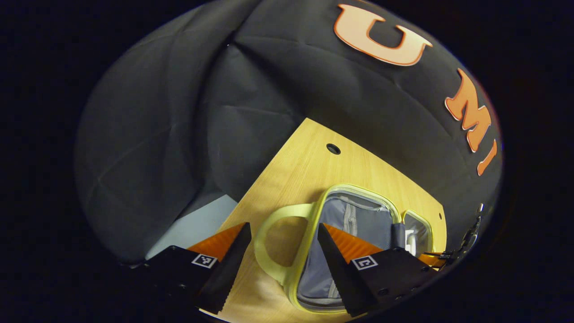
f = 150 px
The camera's distance to the suitcase located at 358,190 comes out to 31cm.
The table located at 305,157 appears at a camera distance of 43cm.
In camera coordinates, point 388,214 has a depth of 29cm.
The suitcase located at 358,190 lies at a distance from point 403,200 of about 37cm.
In this image, the depth of point 343,131 is roughly 59cm.
In this image, the depth of point 357,132 is roughly 56cm.
Relative to the camera, point 221,149 sits at a depth of 66cm.
The distance from the camera to point 246,168 exceeds that to point 403,200 by 31cm.
